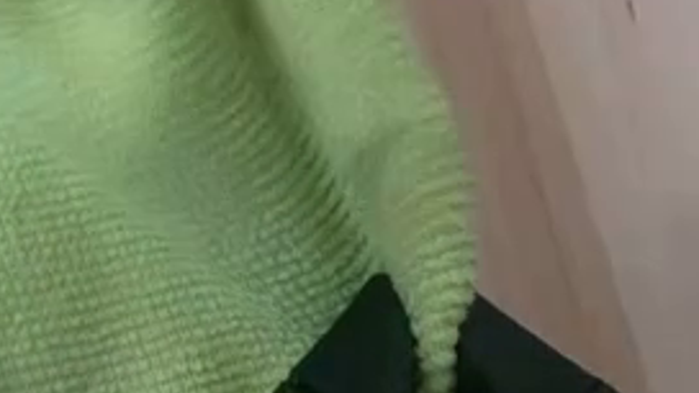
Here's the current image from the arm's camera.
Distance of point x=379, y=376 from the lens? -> Around 7.7 centimeters.
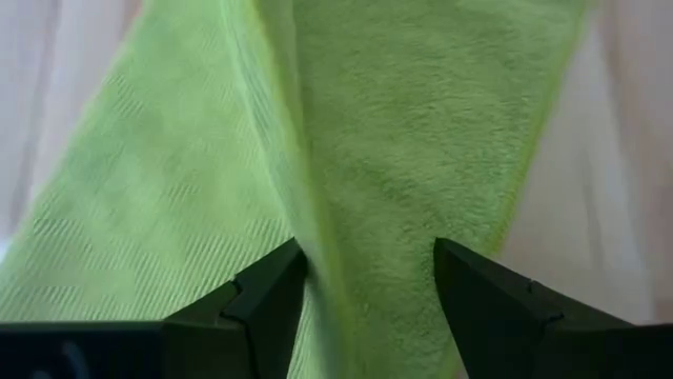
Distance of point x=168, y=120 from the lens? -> Around 12.0 centimeters.
